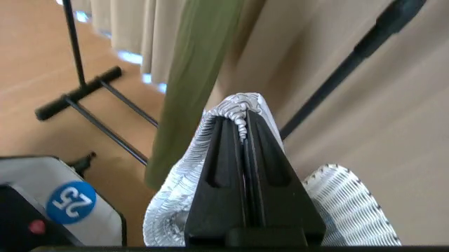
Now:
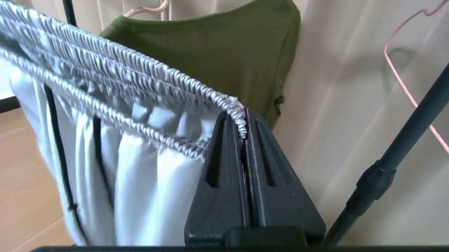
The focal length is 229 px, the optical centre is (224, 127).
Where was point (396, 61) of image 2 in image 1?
out of view
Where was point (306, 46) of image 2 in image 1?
out of view
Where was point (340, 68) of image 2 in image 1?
out of view
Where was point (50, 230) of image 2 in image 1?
[15, 88]
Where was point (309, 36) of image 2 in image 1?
out of view
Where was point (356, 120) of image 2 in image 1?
out of view
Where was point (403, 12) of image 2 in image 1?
out of view
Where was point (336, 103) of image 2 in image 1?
out of view
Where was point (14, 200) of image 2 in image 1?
out of view
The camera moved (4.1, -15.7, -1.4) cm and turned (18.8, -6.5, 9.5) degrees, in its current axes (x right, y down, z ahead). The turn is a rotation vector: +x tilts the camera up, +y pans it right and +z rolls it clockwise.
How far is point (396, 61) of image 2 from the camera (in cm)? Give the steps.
Same point in image 1: out of view, so can't triangulate
Depth by eye ≈ 38.9 cm
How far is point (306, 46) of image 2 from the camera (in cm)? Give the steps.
Same point in image 1: out of view, so can't triangulate
Depth by eye ≈ 44.9 cm
